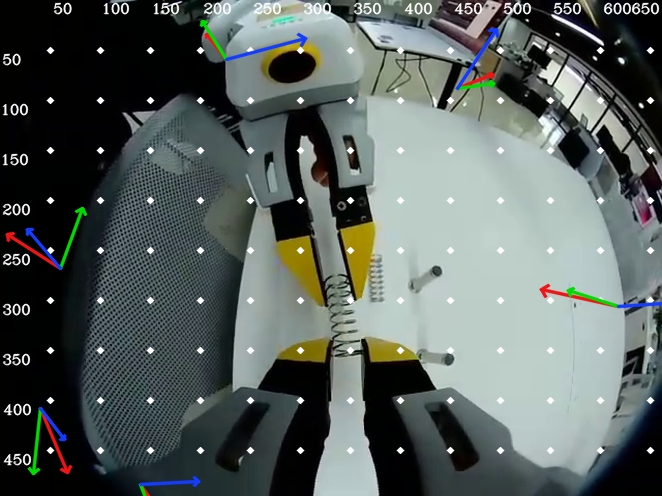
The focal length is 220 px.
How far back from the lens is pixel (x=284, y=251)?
13 cm
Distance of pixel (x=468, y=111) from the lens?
189 cm
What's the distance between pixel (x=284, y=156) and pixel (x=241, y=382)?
22 cm
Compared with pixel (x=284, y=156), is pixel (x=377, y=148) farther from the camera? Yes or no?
Yes
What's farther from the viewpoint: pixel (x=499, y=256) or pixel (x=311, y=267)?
Pixel (x=499, y=256)
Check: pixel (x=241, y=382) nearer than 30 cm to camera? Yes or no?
Yes
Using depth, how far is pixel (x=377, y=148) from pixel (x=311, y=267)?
28 cm
